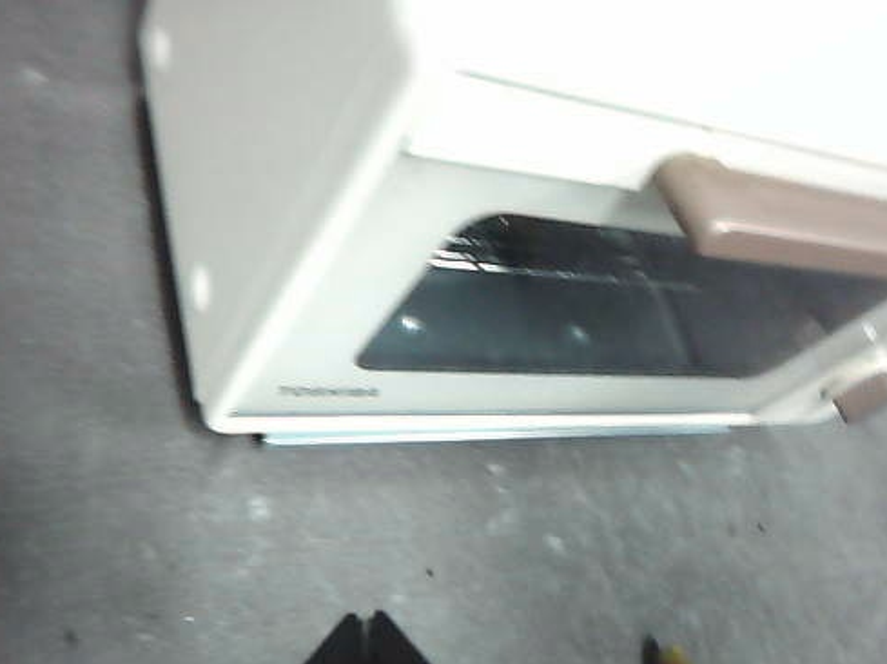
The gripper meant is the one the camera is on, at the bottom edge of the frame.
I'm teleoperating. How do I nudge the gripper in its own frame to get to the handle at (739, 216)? 9.4 cm to the right, 4.9 cm up, 11.3 cm forward.
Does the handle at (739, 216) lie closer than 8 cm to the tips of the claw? No.
